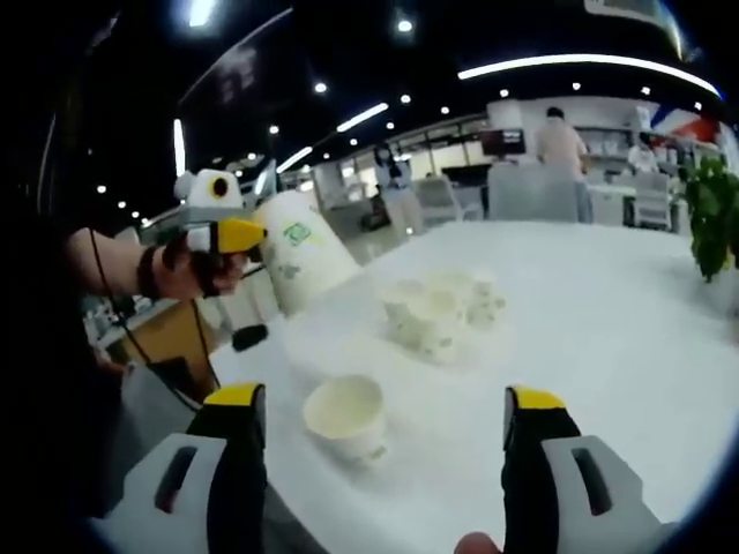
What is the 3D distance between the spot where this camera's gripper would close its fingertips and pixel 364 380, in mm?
94

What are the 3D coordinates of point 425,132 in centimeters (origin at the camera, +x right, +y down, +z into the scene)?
(103.0, -350.9, 496.7)

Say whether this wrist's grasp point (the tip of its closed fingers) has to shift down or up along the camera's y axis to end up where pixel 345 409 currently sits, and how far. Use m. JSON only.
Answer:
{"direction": "down", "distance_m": 0.054}

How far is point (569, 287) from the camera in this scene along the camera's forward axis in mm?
400

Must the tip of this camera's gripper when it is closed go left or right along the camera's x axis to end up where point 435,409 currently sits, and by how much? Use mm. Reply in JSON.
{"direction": "right", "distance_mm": 52}

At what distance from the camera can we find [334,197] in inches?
228.07

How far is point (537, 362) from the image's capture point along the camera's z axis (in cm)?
26.7

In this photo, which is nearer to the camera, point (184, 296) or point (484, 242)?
point (184, 296)

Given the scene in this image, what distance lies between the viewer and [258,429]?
3.04 inches

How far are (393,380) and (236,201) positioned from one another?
309 mm

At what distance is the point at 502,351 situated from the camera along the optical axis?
312 mm

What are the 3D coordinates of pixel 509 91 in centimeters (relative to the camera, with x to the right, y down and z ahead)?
(255.1, -377.2, 328.7)

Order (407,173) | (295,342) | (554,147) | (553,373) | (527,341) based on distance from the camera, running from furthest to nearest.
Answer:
(407,173)
(554,147)
(295,342)
(527,341)
(553,373)

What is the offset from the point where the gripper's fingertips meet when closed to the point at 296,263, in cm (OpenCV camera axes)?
(-6.9, -6.7, 3.0)

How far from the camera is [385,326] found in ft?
1.50

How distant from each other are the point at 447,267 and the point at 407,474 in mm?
551

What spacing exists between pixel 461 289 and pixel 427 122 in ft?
19.23

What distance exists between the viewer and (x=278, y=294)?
171 millimetres

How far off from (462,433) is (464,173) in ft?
17.65

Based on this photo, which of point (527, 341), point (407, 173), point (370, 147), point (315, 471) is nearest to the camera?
point (315, 471)

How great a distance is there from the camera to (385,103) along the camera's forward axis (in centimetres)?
368.8

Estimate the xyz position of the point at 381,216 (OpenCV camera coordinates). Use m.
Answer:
(-0.005, -1.497, 5.581)

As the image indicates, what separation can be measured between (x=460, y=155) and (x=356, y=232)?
3055 millimetres

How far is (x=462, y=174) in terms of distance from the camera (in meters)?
4.70

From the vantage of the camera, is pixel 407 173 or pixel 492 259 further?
pixel 407 173

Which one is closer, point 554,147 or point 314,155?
point 554,147

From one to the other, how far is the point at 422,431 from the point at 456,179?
5.34m
